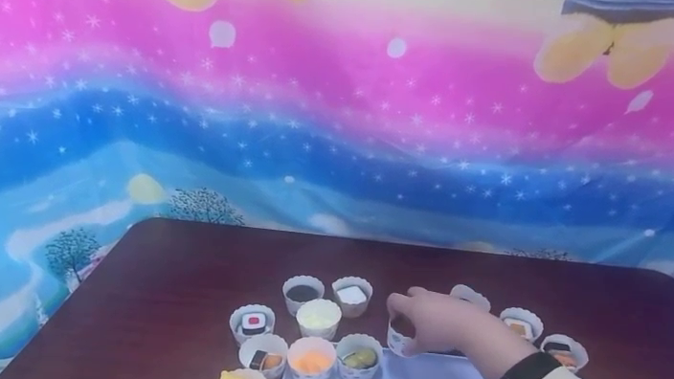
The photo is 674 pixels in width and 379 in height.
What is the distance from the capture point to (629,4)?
20.90 inches

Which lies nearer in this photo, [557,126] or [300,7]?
[300,7]

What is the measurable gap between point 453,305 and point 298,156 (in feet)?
1.287

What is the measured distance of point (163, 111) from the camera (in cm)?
74.1

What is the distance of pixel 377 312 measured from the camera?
2.290ft

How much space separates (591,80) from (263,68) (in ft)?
1.492

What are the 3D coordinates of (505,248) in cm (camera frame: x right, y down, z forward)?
(30.8, 12.0, 80.9)

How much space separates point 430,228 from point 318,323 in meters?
0.288

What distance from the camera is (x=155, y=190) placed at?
32.87 inches

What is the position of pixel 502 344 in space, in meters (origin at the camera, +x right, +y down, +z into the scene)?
(0.159, 0.166, 0.416)

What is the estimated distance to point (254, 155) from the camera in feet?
2.460

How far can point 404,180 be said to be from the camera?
70.7 cm

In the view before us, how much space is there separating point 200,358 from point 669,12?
29.57 inches

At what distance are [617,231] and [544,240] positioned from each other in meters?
0.122

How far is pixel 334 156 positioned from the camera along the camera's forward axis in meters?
0.721

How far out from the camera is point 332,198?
780 mm

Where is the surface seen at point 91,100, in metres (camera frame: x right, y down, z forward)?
(-0.374, -0.149, 0.719)

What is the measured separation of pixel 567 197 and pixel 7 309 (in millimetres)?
813

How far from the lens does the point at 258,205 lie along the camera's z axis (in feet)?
2.722
